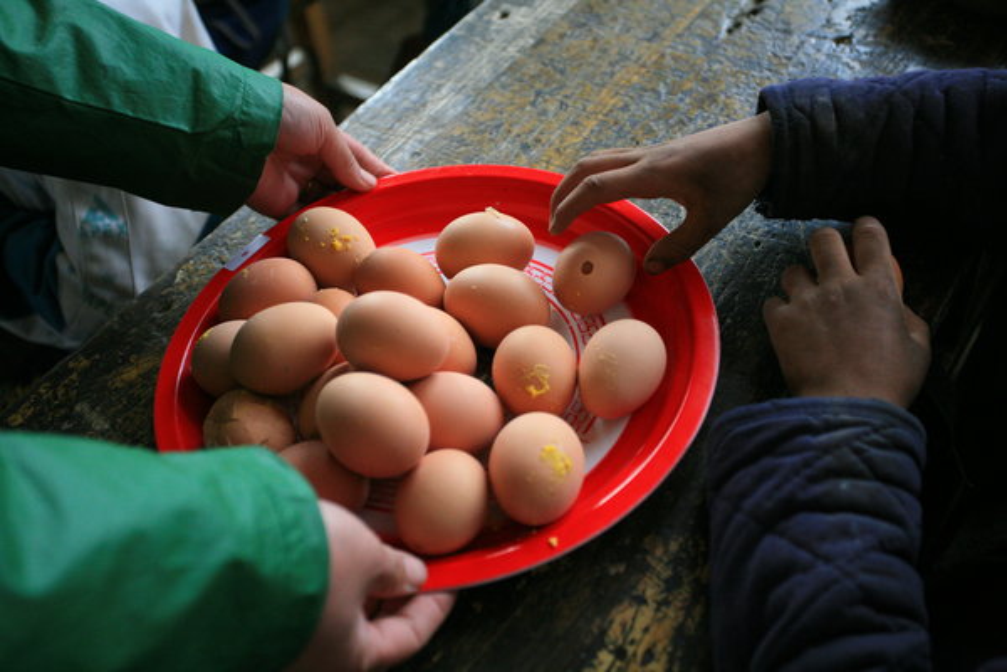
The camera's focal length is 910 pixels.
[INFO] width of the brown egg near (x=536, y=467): 5 cm.
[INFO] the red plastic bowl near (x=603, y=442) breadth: 28 cm.
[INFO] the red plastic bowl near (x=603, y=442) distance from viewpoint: 48 cm.
